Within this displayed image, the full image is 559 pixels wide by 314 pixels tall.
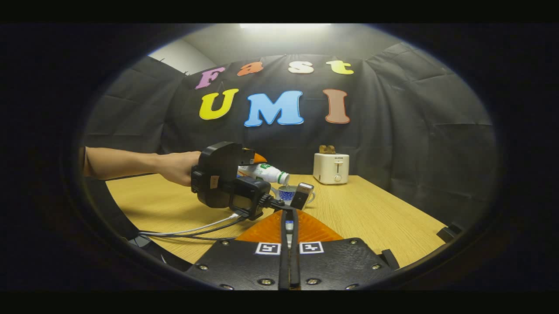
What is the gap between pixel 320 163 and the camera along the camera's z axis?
2.031ft

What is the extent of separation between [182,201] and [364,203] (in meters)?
0.576

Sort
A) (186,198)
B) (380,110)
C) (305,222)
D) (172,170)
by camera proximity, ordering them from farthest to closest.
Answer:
(380,110) → (186,198) → (172,170) → (305,222)

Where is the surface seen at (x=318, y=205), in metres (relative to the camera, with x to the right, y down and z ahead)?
(0.112, 0.125, 0.357)

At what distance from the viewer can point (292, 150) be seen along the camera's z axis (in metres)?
0.765

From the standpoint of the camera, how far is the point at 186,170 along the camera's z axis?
0.607 feet

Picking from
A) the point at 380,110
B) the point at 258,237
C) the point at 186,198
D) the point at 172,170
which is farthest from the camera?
the point at 380,110

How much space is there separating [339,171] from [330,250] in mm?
548

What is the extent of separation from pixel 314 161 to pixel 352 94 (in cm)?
60.8

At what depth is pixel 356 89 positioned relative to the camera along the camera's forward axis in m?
0.628

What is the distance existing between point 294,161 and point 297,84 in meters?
0.579

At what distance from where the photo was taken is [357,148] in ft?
2.337

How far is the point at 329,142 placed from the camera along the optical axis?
73.2 cm

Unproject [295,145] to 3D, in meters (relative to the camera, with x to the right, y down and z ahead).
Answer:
(0.090, -0.142, 0.759)

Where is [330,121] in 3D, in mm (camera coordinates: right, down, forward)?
(304, -314, 708)

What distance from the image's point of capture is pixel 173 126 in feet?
2.294

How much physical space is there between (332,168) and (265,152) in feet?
1.315

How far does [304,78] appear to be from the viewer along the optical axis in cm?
67.0

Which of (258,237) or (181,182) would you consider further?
(181,182)

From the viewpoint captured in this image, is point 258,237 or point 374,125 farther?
point 374,125

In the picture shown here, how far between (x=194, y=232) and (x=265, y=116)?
74.8cm

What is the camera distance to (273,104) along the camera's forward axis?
28.47 inches

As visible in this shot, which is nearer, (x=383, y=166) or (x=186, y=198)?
(x=186, y=198)
